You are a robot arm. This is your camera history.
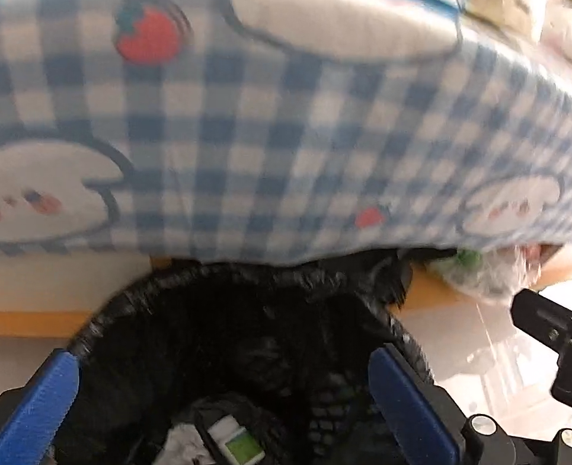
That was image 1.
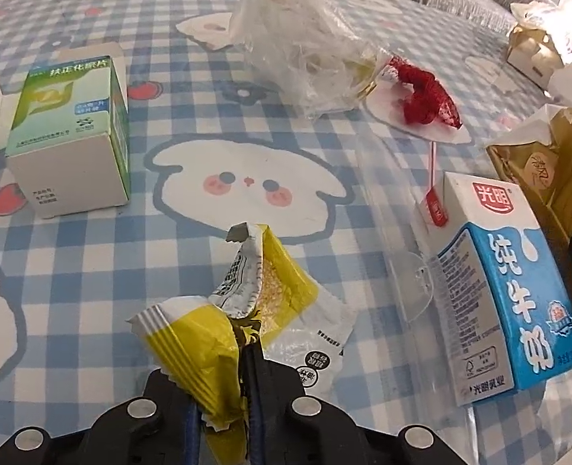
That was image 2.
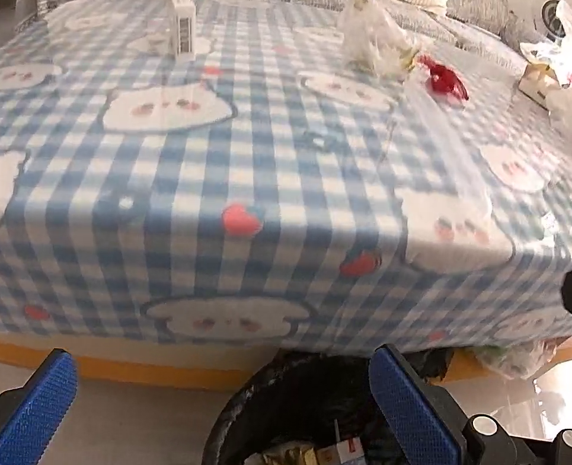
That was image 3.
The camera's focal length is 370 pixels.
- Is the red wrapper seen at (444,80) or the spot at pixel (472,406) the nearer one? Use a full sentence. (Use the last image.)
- The red wrapper seen at (444,80) and the spot at pixel (472,406) differ in depth, and the closer of them is the red wrapper seen at (444,80).
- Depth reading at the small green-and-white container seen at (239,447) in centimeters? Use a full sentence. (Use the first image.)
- The depth of the small green-and-white container seen at (239,447) is 37.3 cm.
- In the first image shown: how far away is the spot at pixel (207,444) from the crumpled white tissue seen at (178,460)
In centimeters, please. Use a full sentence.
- The real-world distance between the crumpled white tissue seen at (178,460) and the spot at pixel (207,444) is approximately 4.1 cm.
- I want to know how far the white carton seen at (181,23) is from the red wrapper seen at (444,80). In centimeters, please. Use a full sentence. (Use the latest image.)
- The distance from the white carton seen at (181,23) to the red wrapper seen at (444,80) is 31.8 cm.
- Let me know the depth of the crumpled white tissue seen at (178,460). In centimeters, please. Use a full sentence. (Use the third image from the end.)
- The camera is separated from the crumpled white tissue seen at (178,460) by 35.3 cm.
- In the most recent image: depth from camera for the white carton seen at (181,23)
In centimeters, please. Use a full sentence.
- The white carton seen at (181,23) appears at a camera distance of 29.4 cm.
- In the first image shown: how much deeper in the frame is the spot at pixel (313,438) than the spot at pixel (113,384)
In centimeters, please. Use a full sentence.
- The spot at pixel (313,438) is more remote from the camera than the spot at pixel (113,384) by 12.3 cm.
